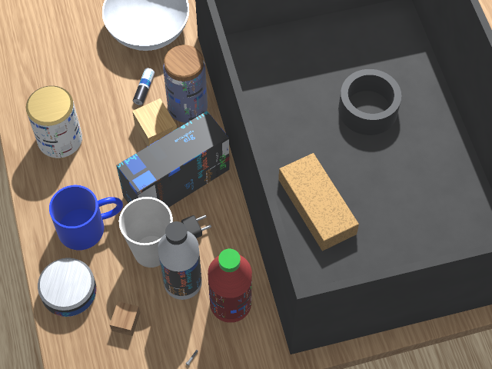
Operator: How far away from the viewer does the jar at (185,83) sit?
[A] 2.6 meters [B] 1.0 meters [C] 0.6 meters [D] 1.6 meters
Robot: D
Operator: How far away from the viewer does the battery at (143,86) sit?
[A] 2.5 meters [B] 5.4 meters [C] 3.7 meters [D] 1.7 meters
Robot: D
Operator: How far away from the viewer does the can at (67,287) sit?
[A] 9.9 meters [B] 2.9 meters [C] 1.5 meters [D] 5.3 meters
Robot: C
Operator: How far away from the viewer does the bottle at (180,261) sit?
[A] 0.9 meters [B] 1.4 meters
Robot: B
